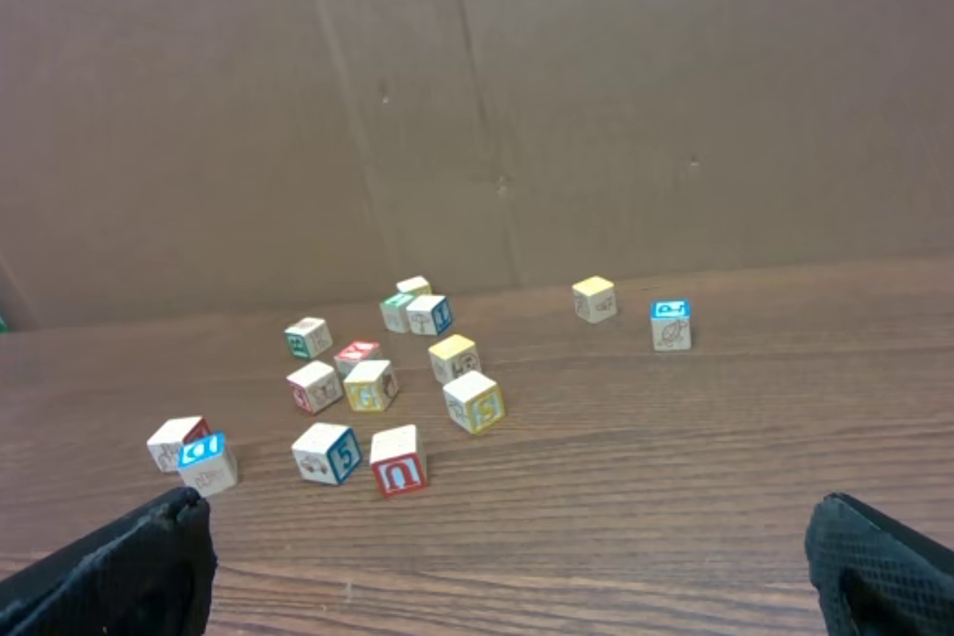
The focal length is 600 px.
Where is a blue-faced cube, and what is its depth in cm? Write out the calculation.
Pixel: (670, 311)
Edges: (670, 300), (670, 350)
Apparent span = 350 - 300 = 50 px
Actual span: about 4.0 cm
Depth = focal length * actual span / apparent span = 600 * 4.0 / 50 = 48.0 cm
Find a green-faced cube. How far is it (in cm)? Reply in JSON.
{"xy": [306, 335], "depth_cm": 57.6}
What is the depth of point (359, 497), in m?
0.391
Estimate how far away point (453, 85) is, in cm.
57.8
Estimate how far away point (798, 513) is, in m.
0.315
